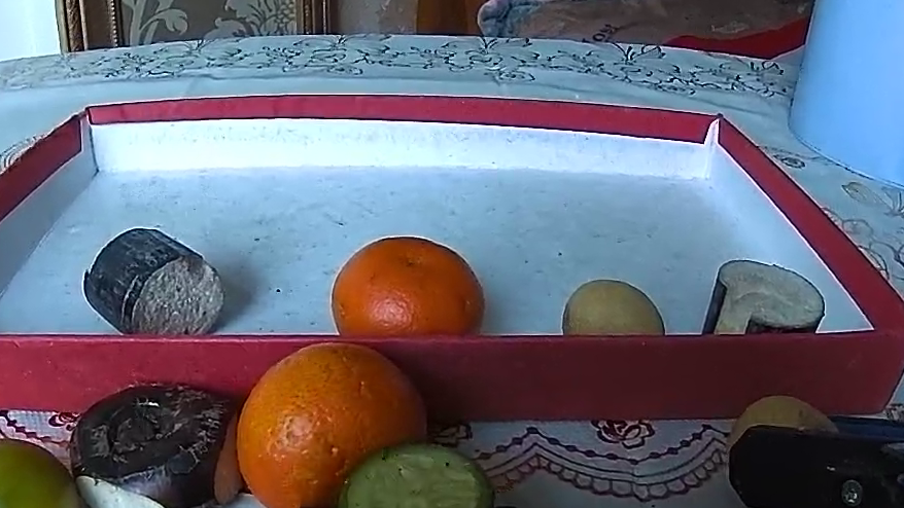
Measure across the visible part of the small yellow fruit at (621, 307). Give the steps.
True size ≈ 2.7 cm
Edge pixels: (565, 307), (655, 307)
Size in the image = 655 − 565 = 90 px
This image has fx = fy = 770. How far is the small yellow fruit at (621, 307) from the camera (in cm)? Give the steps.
Distance = focal length × true size ÷ size in the image = 770 × 2.7 ÷ 90 = 23.1 cm
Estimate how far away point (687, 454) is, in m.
0.204
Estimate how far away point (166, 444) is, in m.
0.173
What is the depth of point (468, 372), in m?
0.197
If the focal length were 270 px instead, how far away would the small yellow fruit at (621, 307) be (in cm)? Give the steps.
Distance = focal length × true size ÷ size in the image = 270 × 2.7 ÷ 90 = 8.1 cm
